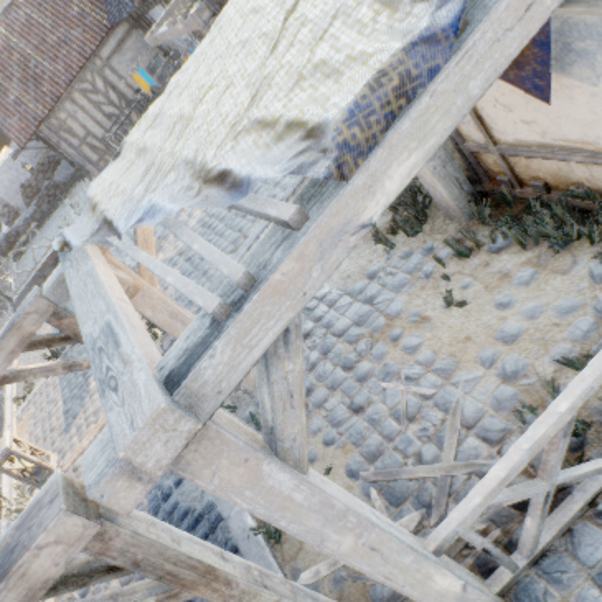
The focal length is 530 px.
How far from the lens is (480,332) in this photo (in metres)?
4.99

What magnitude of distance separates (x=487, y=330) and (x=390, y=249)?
1.69 metres

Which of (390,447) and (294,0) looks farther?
(390,447)

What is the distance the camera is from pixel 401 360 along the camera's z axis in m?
5.36

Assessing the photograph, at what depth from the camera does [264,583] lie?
2.59m

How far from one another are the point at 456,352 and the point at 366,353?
3.21 feet

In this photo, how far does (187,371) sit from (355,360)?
402 cm

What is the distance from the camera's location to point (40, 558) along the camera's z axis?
1841 mm

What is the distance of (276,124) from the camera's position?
7.48 ft

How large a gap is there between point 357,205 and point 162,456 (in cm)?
112

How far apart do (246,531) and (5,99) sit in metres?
20.0

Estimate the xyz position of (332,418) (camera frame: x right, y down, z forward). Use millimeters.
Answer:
(293, 1223, 5453)

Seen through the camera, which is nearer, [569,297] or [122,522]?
[122,522]

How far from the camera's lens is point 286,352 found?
2084 mm

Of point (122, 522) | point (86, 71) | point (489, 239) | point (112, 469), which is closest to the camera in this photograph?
point (112, 469)

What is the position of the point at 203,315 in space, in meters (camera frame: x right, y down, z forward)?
(-0.39, 0.06, 2.03)

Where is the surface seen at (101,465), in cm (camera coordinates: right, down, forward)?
(-76, 63, 187)

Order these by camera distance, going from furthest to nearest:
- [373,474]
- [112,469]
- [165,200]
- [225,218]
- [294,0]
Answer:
[225,218], [373,474], [294,0], [165,200], [112,469]

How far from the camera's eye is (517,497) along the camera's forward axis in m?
3.26

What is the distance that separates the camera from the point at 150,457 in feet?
5.82

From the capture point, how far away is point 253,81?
2792 mm

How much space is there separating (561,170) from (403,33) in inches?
136

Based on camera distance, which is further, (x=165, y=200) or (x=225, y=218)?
(x=225, y=218)
